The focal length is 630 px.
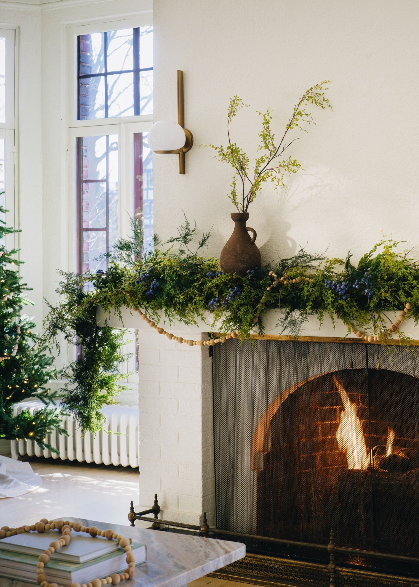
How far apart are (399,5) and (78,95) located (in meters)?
2.89

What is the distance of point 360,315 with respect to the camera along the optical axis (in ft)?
7.80

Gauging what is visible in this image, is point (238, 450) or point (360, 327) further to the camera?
point (238, 450)

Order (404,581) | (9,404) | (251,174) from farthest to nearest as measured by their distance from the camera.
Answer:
(9,404), (251,174), (404,581)

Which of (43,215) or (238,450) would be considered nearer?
(238,450)

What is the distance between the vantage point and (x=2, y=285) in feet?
13.6

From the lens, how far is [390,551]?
261cm

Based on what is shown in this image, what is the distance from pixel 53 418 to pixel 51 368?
1.70 ft

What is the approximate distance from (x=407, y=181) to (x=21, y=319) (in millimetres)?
2803

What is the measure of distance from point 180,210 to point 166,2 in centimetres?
101

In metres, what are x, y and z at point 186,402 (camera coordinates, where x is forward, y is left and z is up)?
(2.96, 0.11, -0.51)

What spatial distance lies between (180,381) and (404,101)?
1.57 meters

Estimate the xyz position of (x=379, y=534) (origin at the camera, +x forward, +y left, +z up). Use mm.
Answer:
(2629, -710, -1007)

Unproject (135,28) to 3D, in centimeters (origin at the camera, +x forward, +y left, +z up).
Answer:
(457, 54, 193)

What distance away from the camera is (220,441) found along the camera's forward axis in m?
2.97

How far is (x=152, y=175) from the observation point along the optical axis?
4.55 m

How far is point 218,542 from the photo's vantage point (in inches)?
55.3

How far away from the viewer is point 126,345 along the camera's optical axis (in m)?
4.59

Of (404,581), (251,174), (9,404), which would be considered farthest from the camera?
(9,404)

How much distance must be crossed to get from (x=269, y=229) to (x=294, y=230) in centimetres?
12

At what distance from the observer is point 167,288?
107 inches

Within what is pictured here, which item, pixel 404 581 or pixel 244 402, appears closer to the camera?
pixel 404 581

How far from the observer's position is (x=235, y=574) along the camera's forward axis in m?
2.69
